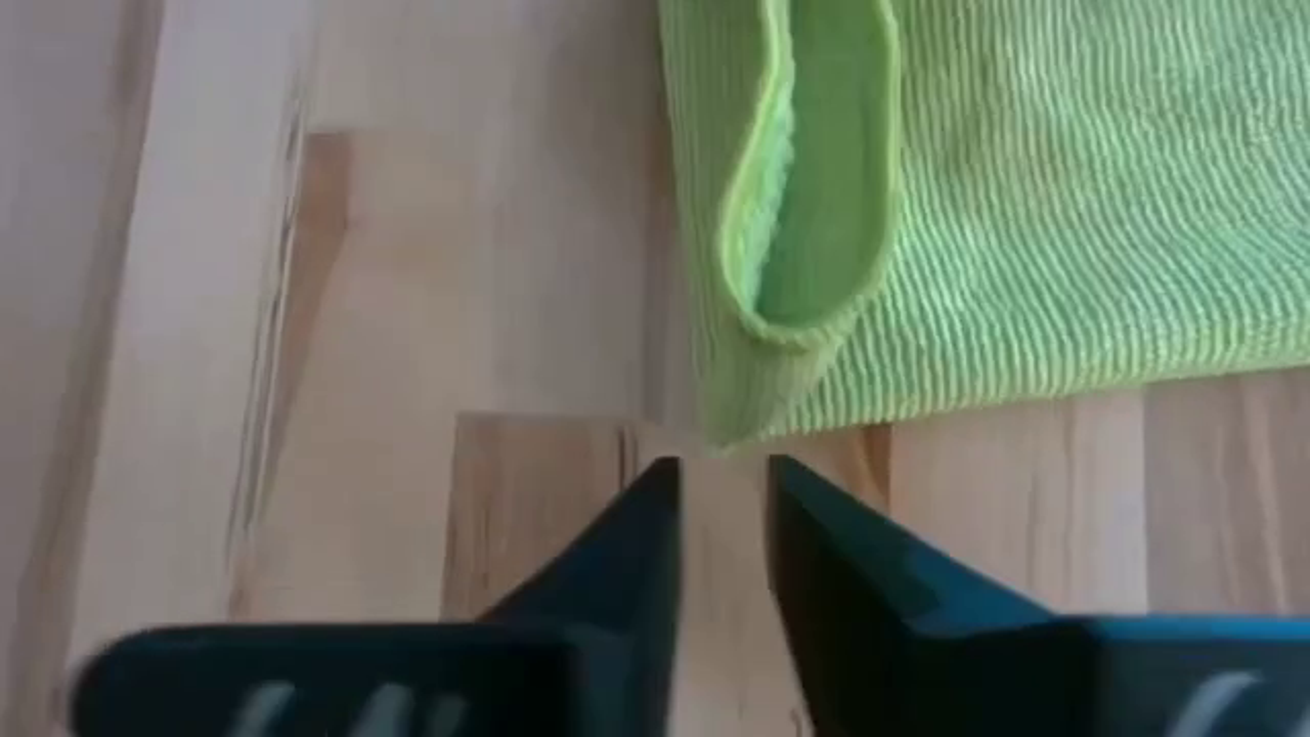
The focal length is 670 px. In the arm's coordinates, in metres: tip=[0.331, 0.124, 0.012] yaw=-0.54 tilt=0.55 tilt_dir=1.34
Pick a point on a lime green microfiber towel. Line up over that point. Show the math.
Lime green microfiber towel: at (993, 177)
Going straight down, the gripper lands at: (735, 483)
Gap right in the image ≈ 0.050 m
Gap up in the image ≈ 0.056 m
Image right, in the arm's axes = (cos(yaw), sin(yaw)) = (cos(-0.54), sin(-0.54)) = (0.858, -0.514)
Image up, in the arm's axes = (-sin(yaw), cos(yaw)) = (0.514, 0.858)
Move = gap right × image right + gap up × image up = 0.050 × (0.858, -0.514) + 0.056 × (0.514, 0.858) = (0.072, 0.022) m
New position = tip + move = (0.331, 0.124) + (0.072, 0.022) = (0.403, 0.146) m
Length of the move = √(0.072² + 0.022²) = 0.075 m
Lined up before the move (within 0.02 m)? 0.075 ≥ 0.02, so no
